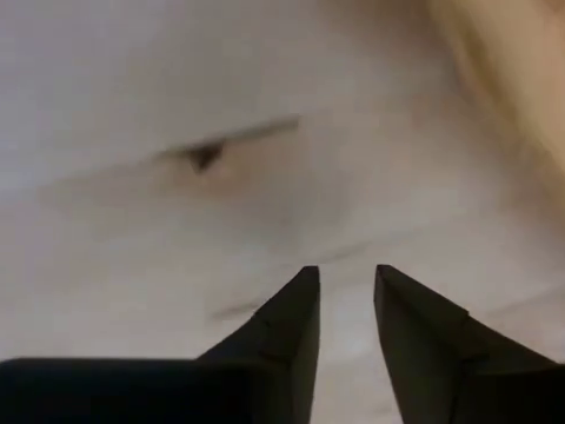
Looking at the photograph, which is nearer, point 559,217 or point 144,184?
point 144,184

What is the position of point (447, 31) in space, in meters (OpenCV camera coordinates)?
(0.046, -0.050, 0.103)

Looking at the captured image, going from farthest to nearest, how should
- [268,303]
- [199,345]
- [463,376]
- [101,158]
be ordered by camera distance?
[199,345] → [101,158] → [268,303] → [463,376]

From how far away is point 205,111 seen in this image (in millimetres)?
101

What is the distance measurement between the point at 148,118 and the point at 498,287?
138mm

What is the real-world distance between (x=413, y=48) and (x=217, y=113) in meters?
0.06

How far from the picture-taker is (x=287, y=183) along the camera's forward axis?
0.11m

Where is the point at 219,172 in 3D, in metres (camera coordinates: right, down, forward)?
(-0.018, -0.011, 0.108)

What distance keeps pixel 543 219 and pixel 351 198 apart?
3.05 inches

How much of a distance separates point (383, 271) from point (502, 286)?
3.07 inches

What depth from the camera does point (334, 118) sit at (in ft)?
0.35

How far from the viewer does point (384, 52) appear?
10.3 centimetres

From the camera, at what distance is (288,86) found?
0.10m

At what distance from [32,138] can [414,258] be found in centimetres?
11.9

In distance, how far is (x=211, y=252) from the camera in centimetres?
11.7

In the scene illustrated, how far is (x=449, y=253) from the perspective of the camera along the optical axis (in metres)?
0.13

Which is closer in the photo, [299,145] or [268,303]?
[268,303]

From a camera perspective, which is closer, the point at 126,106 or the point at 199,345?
the point at 126,106

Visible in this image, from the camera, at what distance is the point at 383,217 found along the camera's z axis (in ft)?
0.40

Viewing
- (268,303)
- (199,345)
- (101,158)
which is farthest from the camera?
(199,345)

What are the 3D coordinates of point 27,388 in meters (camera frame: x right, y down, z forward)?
(-0.024, 0.017, 0.037)

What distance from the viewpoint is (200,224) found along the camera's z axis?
0.371 ft

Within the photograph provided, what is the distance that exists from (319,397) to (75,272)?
10.0 cm
